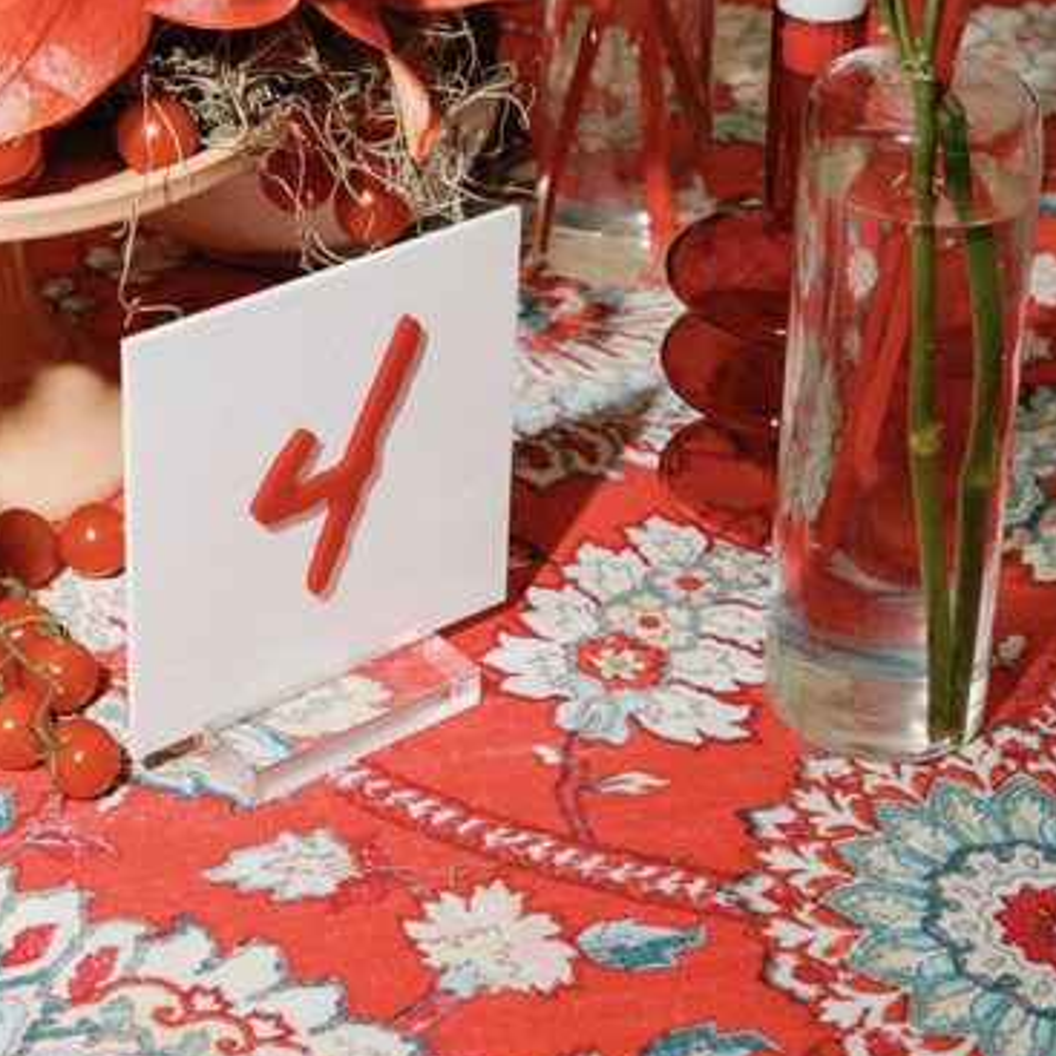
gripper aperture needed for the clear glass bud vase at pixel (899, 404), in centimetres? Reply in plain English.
The physical width of the clear glass bud vase at pixel (899, 404) comes out to 6.2 cm.
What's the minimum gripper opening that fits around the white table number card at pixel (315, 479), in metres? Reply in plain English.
Edge to edge, the white table number card at pixel (315, 479) spans 0.128 m.
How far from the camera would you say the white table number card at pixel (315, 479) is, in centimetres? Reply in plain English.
The camera is separated from the white table number card at pixel (315, 479) by 126.9 cm.
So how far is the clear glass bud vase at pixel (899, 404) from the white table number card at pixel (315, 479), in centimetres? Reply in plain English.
In the real scene, the clear glass bud vase at pixel (899, 404) and the white table number card at pixel (315, 479) are separated by 16.7 cm, point to point.
